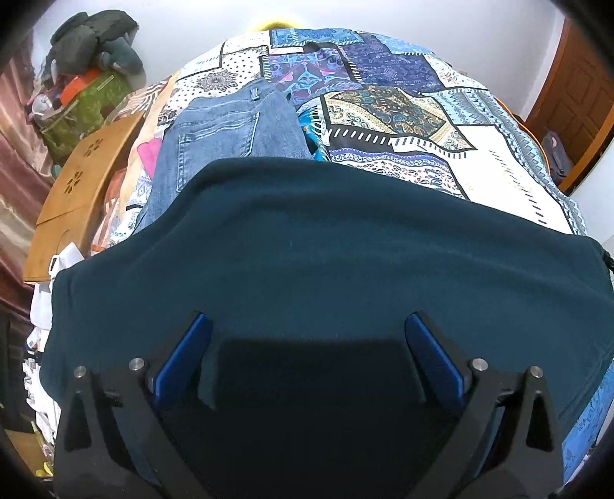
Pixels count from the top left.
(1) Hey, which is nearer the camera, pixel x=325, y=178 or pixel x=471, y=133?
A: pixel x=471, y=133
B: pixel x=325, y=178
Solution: B
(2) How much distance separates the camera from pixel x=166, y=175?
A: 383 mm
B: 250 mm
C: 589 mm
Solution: B
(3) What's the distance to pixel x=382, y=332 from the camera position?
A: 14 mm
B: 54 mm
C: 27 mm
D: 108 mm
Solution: D
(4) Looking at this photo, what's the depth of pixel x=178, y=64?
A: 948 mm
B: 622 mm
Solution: A
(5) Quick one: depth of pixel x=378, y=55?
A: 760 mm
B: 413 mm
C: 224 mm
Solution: B
